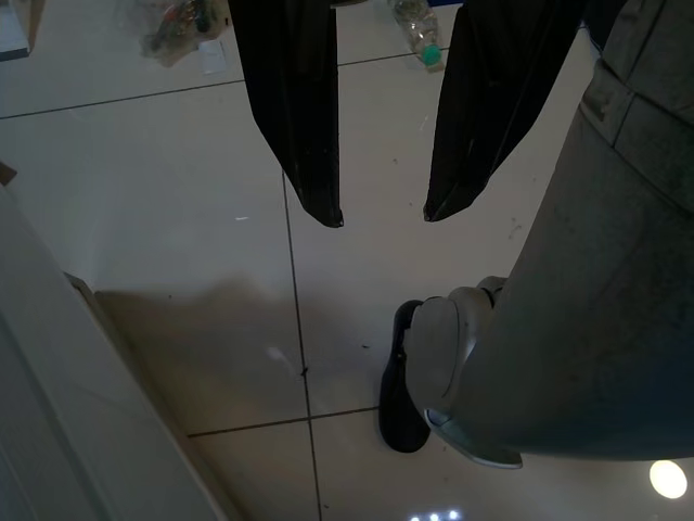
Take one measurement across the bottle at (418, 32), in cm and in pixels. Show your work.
Actual size: about 5.7 cm
Edges: (405, 39), (437, 23)
Size in pixels = sqrt((437 - 405)^2 + (39 - 23)^2) = 36 px
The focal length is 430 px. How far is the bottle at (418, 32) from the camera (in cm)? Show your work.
Depth = focal length * actual size / size in pixels = 430 * 5.7 / 36 = 68.1 cm
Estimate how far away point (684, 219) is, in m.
0.079
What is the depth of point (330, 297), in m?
0.620
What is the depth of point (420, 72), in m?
0.703
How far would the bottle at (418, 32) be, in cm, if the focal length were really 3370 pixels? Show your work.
Depth = focal length * actual size / size in pixels = 3370 * 5.7 / 36 = 533.6 cm
